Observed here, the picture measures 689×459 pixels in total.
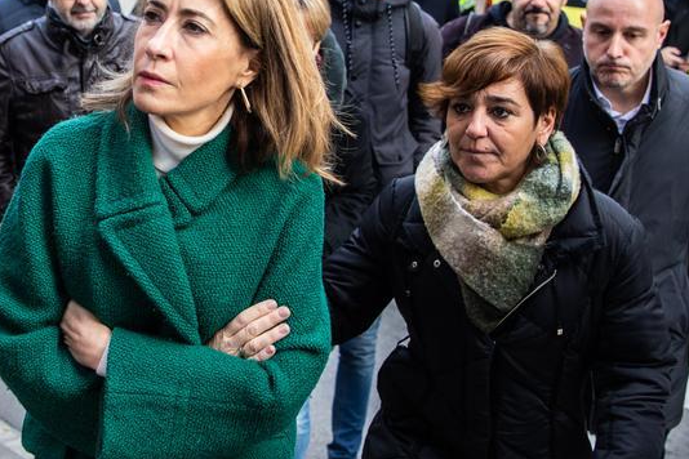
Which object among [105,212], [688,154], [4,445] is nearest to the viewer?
[105,212]

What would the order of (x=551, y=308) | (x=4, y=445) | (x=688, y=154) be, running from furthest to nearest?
1. (x=4, y=445)
2. (x=688, y=154)
3. (x=551, y=308)

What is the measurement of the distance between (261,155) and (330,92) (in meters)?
1.90

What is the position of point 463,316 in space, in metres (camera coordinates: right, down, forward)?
(0.26, 0.19, 2.67)

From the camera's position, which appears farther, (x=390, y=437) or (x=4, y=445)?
(x=4, y=445)

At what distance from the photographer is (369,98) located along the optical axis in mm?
4567

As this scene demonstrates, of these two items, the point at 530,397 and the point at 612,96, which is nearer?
the point at 530,397

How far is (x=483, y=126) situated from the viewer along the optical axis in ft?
8.93

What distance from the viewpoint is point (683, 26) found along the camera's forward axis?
8.20 metres

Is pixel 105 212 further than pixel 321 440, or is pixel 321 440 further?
pixel 321 440

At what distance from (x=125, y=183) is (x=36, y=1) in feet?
10.9

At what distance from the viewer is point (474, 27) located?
19.7 feet

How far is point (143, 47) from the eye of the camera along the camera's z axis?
213 centimetres

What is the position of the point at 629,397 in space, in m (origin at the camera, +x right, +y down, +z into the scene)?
(0.62, 0.37, 2.75)

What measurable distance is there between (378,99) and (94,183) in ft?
8.44

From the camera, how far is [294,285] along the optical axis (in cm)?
221

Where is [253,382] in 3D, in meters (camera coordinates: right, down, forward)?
(-0.16, 0.26, 2.09)

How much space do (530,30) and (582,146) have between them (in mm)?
1502

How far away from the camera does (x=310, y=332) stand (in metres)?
2.22

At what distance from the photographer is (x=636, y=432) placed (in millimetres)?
2734

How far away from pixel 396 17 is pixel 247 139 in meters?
2.56

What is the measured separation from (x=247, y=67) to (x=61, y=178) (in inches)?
15.7

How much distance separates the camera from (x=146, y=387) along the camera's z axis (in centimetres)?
202
